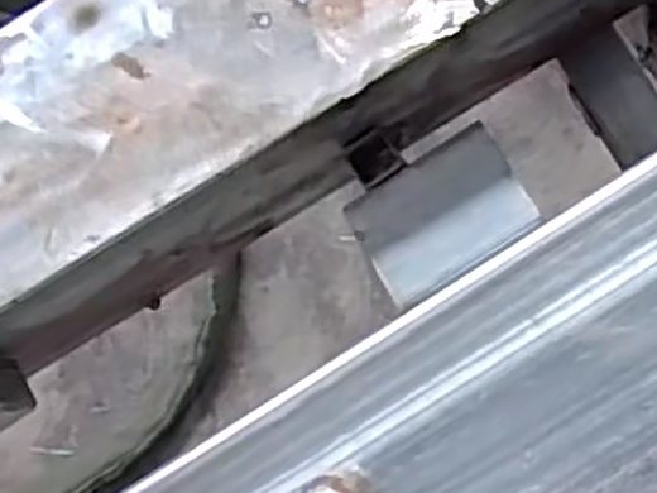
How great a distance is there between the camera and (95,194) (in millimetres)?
400

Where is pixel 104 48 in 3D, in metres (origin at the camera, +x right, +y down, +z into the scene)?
(-0.083, -0.075, 0.406)

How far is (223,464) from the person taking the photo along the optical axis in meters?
0.43

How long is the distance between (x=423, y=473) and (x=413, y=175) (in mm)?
123

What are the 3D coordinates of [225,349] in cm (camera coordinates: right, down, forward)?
(-11.1, 11.7, 115.8)

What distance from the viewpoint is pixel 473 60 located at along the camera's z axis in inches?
16.04

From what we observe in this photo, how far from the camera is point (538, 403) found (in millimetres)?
391

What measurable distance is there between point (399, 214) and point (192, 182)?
3.33 inches

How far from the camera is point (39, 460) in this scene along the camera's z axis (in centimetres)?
118.8

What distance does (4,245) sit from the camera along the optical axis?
0.41 m

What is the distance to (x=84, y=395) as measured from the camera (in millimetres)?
1195

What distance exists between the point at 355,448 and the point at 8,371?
152 mm

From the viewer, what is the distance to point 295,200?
45.9cm

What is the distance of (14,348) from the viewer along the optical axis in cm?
44.8

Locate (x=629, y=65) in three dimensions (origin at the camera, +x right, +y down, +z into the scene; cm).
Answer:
(13.8, -8.3, 45.0)
